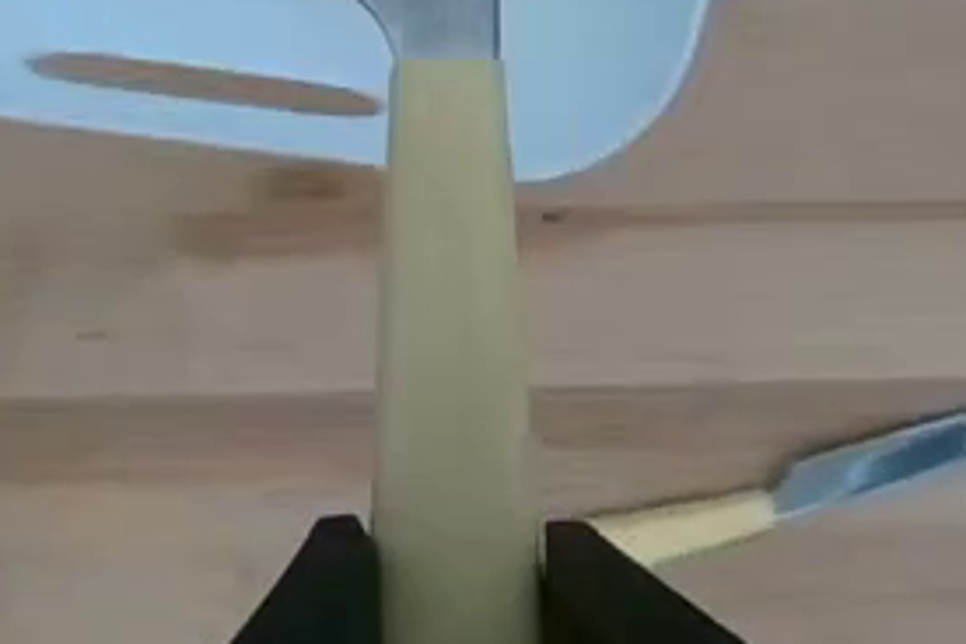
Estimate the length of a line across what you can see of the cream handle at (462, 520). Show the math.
Real span: about 1.4 cm
Edge pixels: (372, 523), (533, 519)
Apparent span = sqrt((533 - 372)^2 + (523 - 519)^2) = 161 px
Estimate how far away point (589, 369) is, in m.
0.284
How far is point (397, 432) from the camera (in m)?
0.102
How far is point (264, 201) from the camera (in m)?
0.260
